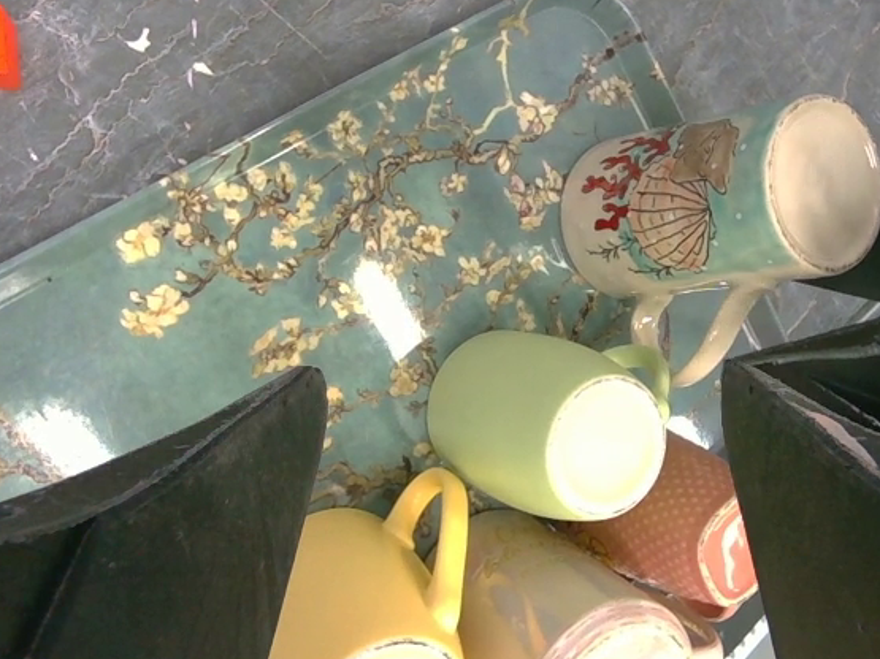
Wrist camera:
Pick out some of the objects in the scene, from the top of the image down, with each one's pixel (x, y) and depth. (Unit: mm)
- green mug: [554, 428], 261 mm
- reddish brown mug: [685, 539], 300 mm

